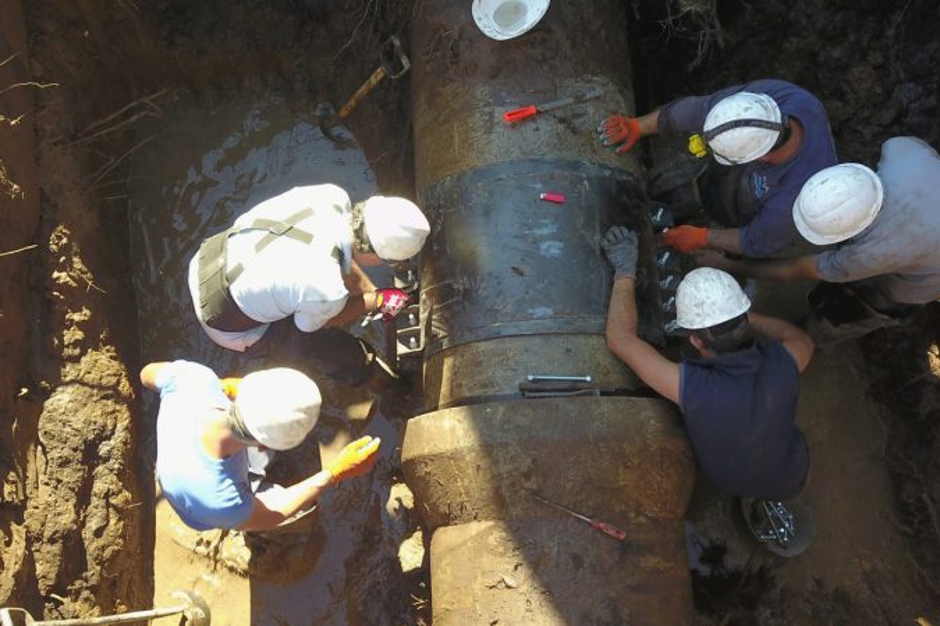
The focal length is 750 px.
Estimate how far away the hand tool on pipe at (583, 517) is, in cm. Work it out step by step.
Endpoints: (531, 493), (626, 537)
True size ≈ 43.1 cm
Apparent size = √((626 − 531)² + (537 − 493)²) = 105 px
Depth = focal length × true size / apparent size = 750 × 43.1 / 105 = 307.9 cm
